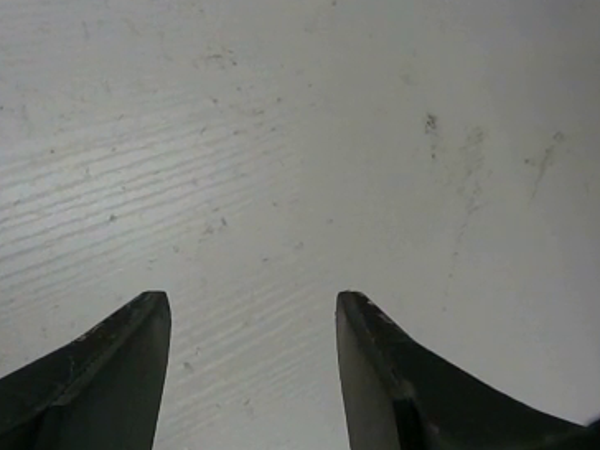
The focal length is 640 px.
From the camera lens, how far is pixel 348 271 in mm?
277

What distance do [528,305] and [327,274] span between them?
122mm

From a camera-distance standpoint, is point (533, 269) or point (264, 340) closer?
point (264, 340)

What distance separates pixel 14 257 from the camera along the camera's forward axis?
8.17 inches

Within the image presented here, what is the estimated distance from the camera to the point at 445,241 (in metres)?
0.311

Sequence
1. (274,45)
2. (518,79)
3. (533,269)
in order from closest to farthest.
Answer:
(274,45), (533,269), (518,79)

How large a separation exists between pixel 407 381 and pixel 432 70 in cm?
27.0

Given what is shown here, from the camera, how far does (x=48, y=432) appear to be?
7.4 cm

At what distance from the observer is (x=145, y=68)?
9.81 inches

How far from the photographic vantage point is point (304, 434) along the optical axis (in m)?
0.248

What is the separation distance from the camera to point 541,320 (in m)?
0.333

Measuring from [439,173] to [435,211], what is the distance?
0.81 inches

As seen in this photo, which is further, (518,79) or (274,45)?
(518,79)

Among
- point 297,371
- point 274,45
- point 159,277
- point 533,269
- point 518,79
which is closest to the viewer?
point 159,277

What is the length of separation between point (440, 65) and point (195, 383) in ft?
0.688

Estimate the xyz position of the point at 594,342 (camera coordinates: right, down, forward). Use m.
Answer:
(0.158, 0.063, 0.350)

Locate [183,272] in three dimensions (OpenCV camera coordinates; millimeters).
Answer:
(-43, 18, 237)

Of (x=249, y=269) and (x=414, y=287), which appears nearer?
(x=249, y=269)

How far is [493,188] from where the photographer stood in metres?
0.337

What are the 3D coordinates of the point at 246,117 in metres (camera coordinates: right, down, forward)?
(-0.023, -0.045, 0.268)

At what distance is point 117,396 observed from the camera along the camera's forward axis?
104 mm

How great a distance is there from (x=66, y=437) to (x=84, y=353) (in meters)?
0.023

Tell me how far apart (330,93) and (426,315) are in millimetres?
110
